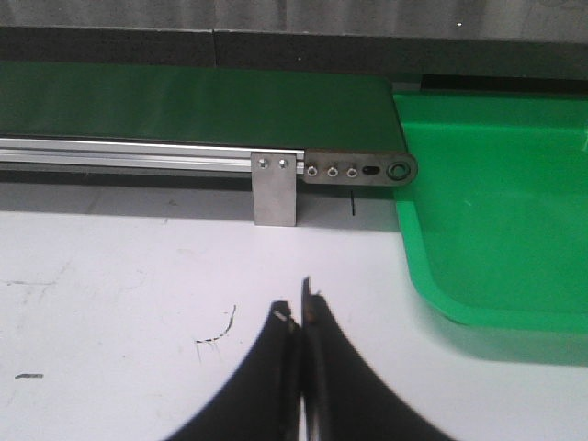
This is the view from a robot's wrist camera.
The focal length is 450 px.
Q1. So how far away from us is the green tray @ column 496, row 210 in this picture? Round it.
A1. About 38 centimetres

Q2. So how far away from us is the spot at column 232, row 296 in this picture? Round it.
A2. About 31 centimetres

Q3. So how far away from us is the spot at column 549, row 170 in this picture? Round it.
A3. About 44 centimetres

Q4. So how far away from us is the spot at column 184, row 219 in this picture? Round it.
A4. About 37 centimetres

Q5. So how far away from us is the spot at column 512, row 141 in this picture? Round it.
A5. About 49 centimetres

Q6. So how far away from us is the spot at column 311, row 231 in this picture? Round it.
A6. About 36 centimetres

